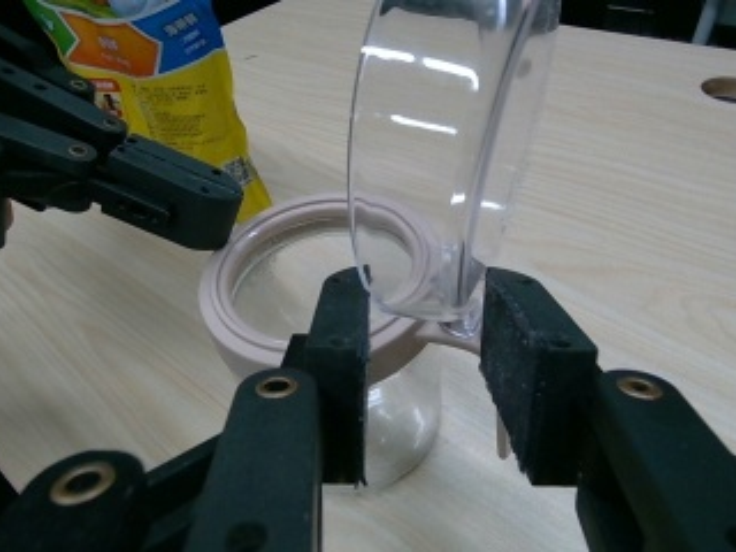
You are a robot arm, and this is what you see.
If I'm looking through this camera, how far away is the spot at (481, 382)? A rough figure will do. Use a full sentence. The range from the camera to the spot at (481, 382) is 9 inches.
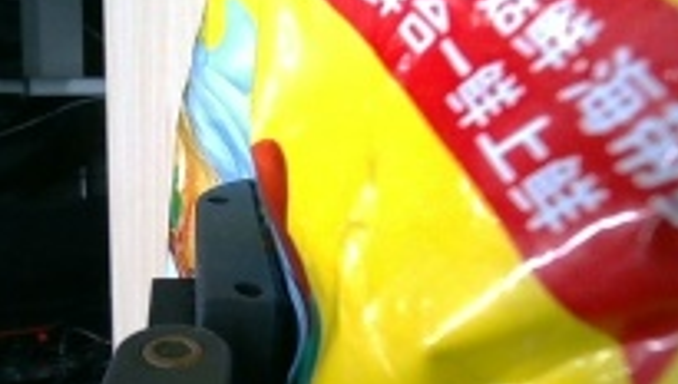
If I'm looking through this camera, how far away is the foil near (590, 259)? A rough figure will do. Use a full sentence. The range from the camera to the foil near (590, 259) is 2 inches.
